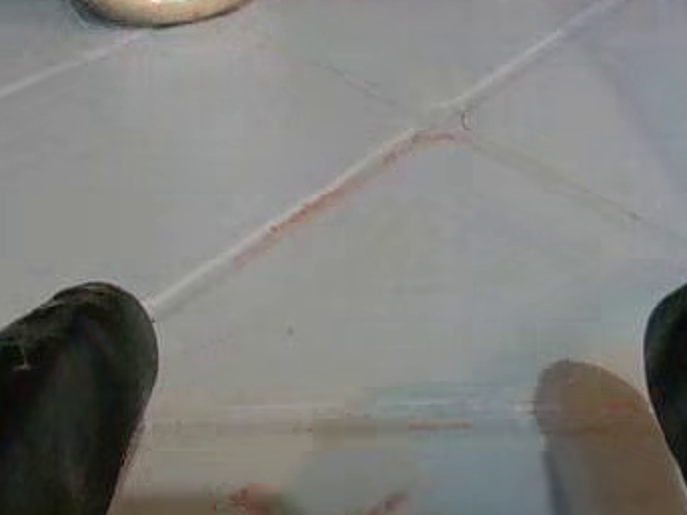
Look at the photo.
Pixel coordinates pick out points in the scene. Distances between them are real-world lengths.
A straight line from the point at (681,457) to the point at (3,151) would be 6.9 inches long.
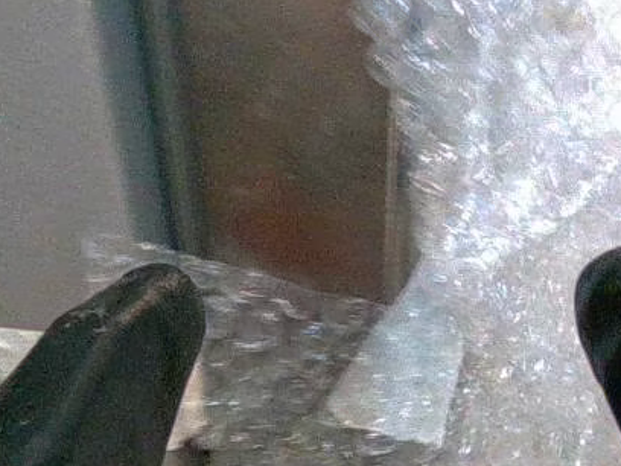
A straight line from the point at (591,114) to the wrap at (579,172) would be 0.5 inches long.
